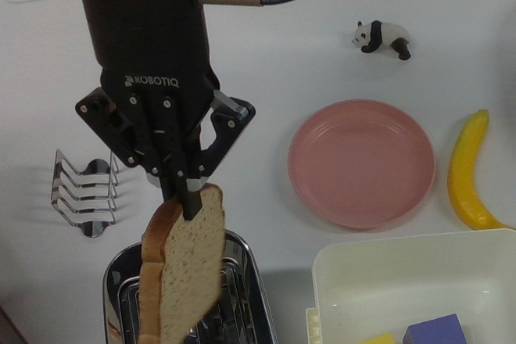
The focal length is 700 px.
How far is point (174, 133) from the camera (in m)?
0.48
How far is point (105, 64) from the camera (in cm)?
44.6
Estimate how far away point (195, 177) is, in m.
0.52
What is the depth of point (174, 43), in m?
0.44
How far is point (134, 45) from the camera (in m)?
0.43
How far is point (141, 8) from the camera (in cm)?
41.8
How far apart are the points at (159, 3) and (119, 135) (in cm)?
12.0
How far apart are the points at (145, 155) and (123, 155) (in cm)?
1.8
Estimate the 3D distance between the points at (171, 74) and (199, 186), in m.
0.10
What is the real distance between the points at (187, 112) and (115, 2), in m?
0.09
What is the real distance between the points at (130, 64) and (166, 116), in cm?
4.7
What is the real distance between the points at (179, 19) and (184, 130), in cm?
8.3
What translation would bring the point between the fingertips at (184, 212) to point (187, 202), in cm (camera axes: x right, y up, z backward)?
0.6, 0.7, 1.9
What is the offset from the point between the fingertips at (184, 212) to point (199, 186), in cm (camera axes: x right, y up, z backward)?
1.5, 1.9, 1.7
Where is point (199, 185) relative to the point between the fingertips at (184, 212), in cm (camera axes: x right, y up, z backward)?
1.5, 2.0, 1.7
